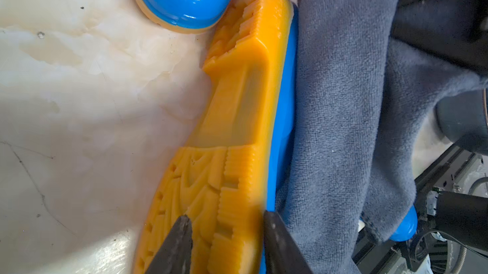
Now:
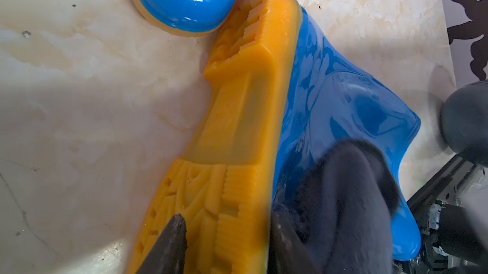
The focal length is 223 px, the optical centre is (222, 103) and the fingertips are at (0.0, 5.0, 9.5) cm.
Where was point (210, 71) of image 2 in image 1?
[209, 65]
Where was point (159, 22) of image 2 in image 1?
[161, 20]
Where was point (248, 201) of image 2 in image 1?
[247, 175]
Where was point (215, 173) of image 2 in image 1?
[216, 154]
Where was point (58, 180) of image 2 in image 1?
[73, 167]
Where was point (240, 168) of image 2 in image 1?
[239, 147]
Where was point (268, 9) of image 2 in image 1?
[261, 6]
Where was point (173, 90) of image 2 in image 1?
[175, 84]
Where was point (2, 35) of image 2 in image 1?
[19, 36]
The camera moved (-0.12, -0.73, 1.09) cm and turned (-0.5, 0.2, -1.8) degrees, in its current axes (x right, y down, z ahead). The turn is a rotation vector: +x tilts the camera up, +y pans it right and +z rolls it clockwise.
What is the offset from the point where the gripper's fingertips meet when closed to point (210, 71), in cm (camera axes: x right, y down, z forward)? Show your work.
Match in image 1: (209, 65)
Lens distortion: small
Corrected for the turn = (209, 65) rotated by (0.5, -0.2, 1.8) degrees = (209, 63)
Disparity in y = 63 - 71 = -8 px, too small to triangulate
Depth by eye ~ 15.3 cm
Right of the camera ~ -0.8 cm
Down from the camera ~ -2.0 cm
Offset = (right, down, depth) - fingertips = (-0.8, -2.0, 15.3) - (0.0, 5.0, 9.5) = (-0.8, -7.0, 5.8) cm
Between the fingers? no
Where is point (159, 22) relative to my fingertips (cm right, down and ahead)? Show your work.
Match in image 1: (161, 20)
Lens distortion: small
Corrected for the turn = (161, 20) rotated by (0.5, -0.2, 1.8) degrees = (163, 16)
Disparity in y = 16 - 22 = -6 px, too small to triangulate
Depth by eye ~ 13.3 cm
Right of the camera ~ -3.8 cm
Down from the camera ~ -4.6 cm
Offset = (right, down, depth) - fingertips = (-3.8, -4.6, 13.3) - (0.0, 5.0, 9.5) = (-3.8, -9.6, 3.8) cm
Between the fingers? no
